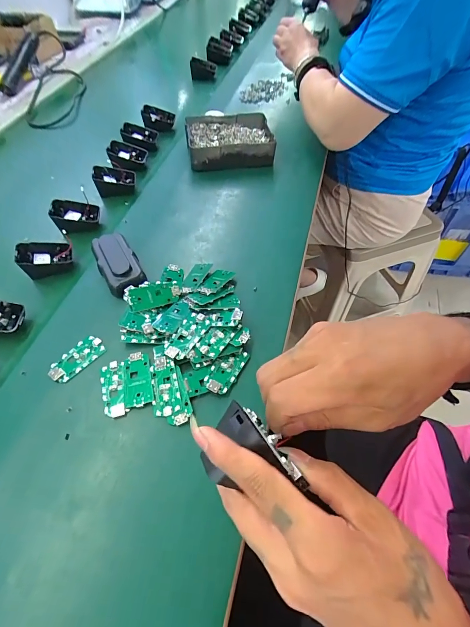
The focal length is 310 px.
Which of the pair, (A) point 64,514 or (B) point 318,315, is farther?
(B) point 318,315

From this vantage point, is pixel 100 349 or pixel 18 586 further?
pixel 100 349

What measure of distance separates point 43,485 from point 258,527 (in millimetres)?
243

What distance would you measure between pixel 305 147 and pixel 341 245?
0.257m

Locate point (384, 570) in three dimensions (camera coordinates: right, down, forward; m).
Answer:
(0.069, 0.119, 0.145)

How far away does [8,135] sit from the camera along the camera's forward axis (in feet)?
2.322

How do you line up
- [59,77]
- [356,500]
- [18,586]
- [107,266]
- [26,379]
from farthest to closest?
1. [59,77]
2. [107,266]
3. [26,379]
4. [18,586]
5. [356,500]

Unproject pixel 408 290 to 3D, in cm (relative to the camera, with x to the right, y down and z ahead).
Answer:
(57.7, -7.6, 103.8)

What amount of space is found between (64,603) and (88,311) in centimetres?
29.0

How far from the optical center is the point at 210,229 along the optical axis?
495mm

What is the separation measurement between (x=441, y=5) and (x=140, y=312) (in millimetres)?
567

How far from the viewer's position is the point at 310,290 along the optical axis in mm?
1096

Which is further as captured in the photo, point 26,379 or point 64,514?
point 26,379

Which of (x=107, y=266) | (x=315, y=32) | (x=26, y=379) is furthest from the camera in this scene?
(x=315, y=32)

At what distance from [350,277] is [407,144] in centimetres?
34.4

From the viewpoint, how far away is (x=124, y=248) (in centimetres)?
44.3

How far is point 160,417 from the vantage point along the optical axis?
334mm

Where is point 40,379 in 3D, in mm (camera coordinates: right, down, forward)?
(-221, 75, 354)

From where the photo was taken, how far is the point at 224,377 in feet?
1.169

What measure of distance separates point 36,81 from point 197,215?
726 mm

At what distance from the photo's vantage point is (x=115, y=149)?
580 millimetres

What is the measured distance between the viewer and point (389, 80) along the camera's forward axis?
501mm

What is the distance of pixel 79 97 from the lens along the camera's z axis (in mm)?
796
